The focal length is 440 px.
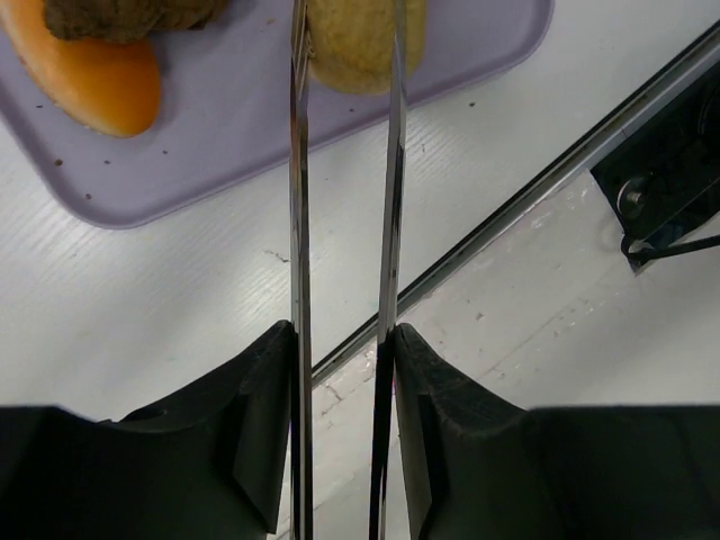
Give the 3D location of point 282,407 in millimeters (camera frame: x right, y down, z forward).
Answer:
(-18, 29, 96)

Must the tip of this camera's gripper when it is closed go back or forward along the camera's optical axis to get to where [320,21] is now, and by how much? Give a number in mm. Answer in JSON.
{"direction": "forward", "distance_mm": 29}

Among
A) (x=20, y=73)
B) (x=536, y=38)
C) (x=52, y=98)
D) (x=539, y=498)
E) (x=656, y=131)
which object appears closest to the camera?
(x=539, y=498)

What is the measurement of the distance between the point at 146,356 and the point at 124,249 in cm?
7.5

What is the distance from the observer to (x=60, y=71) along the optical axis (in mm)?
187

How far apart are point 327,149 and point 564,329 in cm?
23.5

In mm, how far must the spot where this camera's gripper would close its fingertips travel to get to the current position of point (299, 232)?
145

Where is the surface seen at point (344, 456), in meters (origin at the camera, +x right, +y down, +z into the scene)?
(-0.015, 0.144, 0.351)

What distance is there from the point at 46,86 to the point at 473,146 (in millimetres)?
229

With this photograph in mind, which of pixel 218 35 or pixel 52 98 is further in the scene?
pixel 218 35

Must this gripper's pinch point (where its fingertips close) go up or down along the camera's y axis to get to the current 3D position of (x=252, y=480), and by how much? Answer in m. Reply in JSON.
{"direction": "down", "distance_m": 0.017}

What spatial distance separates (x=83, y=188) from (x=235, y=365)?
0.212 m

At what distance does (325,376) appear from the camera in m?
0.324

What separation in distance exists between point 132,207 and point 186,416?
22.8 cm

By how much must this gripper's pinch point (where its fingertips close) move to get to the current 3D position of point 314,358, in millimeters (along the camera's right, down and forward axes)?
(-29, 43, 169)

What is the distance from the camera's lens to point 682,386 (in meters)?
0.409

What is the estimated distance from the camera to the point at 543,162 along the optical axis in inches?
11.70

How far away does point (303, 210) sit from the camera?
0.279 m

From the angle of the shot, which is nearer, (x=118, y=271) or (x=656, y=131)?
(x=118, y=271)

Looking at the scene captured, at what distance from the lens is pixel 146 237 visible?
26.8cm

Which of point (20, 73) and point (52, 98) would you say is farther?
point (20, 73)

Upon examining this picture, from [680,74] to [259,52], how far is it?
0.897 ft

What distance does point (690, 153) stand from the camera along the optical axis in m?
0.303

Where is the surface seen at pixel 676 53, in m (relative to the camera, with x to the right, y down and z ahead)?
(0.206, -0.147, 0.287)

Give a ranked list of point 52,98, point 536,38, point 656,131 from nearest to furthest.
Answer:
point 52,98 → point 536,38 → point 656,131

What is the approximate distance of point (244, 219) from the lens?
10.81 inches

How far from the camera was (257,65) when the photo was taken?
0.801ft
